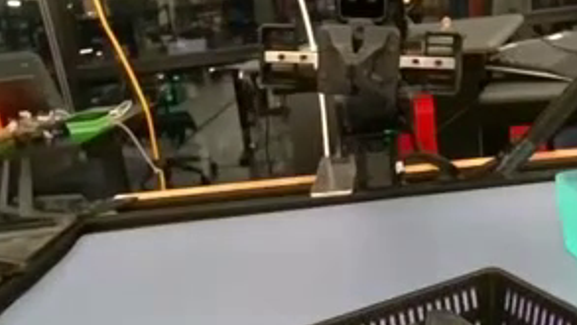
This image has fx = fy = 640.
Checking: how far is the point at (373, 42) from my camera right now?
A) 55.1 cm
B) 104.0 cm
A
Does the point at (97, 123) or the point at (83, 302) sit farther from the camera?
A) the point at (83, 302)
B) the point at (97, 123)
B
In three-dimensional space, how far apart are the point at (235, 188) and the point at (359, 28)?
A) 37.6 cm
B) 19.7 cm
A
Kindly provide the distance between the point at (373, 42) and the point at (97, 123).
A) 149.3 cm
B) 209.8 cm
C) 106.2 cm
B
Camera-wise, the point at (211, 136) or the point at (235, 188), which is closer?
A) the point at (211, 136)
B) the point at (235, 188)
B
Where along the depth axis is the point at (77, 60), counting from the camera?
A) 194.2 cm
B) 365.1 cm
B
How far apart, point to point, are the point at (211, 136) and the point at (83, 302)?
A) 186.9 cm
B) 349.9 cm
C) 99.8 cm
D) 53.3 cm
B
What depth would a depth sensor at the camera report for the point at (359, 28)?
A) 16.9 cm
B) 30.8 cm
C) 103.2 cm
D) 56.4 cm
D
